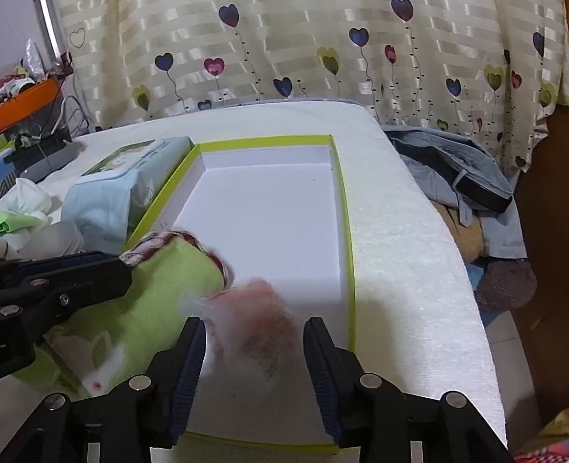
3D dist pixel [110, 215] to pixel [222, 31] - 616 mm
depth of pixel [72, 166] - 435 mm
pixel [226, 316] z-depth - 135 mm
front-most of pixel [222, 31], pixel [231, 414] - pixel [231, 414]
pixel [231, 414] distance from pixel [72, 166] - 523 mm
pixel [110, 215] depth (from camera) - 201 mm
